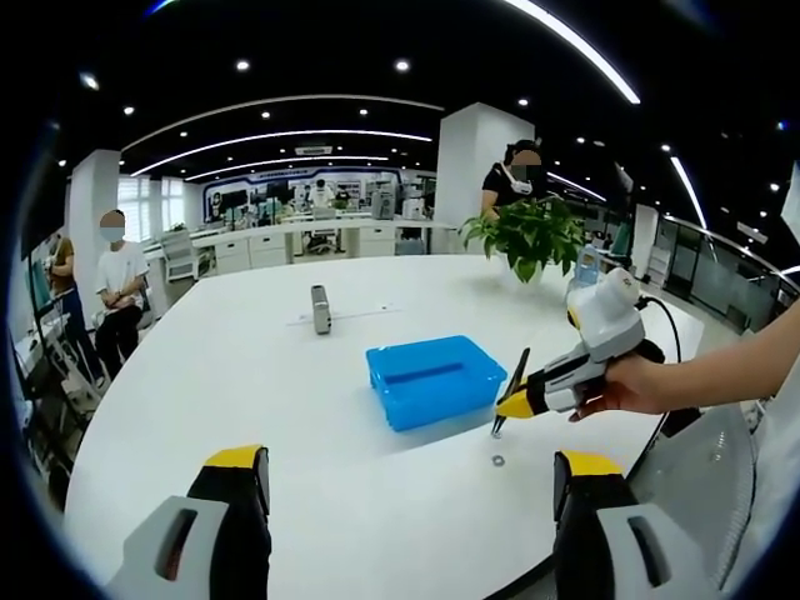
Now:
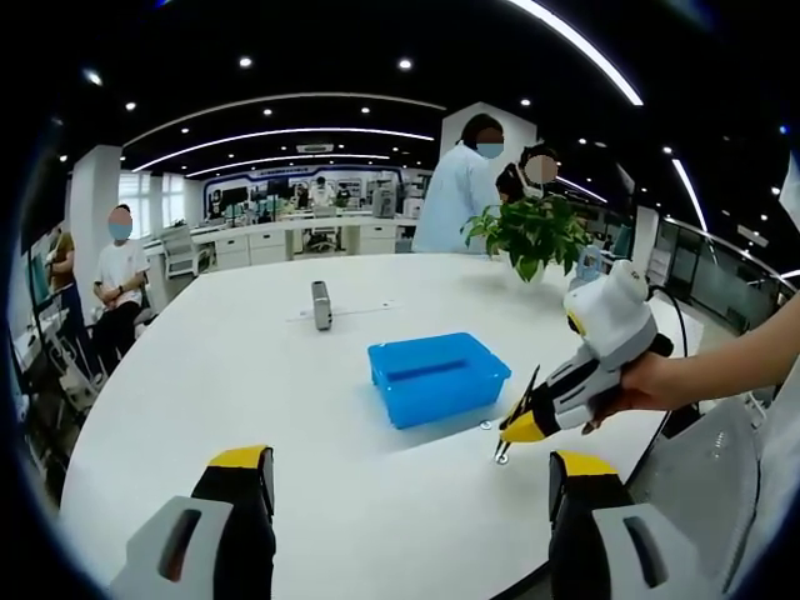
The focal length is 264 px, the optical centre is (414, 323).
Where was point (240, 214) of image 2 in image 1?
[240, 217]
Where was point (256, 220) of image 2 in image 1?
[256, 223]
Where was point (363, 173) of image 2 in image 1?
[362, 174]
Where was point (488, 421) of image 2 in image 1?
[485, 424]
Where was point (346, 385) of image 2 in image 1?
[345, 388]
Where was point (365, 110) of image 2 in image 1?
[363, 112]
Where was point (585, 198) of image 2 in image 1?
[584, 197]
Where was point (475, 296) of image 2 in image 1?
[474, 298]
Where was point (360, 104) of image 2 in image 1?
[358, 106]
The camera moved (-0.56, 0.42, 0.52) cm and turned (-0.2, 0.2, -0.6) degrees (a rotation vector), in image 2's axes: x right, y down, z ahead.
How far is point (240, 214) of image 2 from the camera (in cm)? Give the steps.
In image 1: (240, 217)
Lens distortion: too large to triangulate
Depth ≈ 382.3 cm
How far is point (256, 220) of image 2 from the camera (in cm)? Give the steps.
In image 1: (256, 223)
Lens distortion: too large to triangulate
Depth ≈ 411.2 cm
